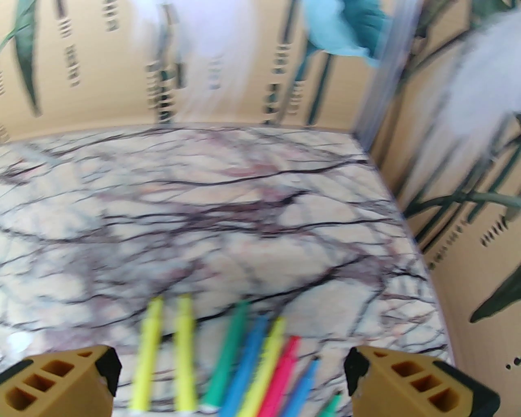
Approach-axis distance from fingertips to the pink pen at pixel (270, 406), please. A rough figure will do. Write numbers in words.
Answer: three centimetres
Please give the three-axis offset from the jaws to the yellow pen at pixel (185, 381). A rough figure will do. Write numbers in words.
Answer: left by four centimetres, then down by fourteen centimetres, then forward by five centimetres
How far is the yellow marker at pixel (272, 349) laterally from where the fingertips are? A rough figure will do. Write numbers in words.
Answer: right by three centimetres
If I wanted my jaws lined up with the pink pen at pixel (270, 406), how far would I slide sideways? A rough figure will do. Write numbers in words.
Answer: right by three centimetres
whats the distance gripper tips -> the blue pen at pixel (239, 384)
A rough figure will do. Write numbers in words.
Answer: fifteen centimetres
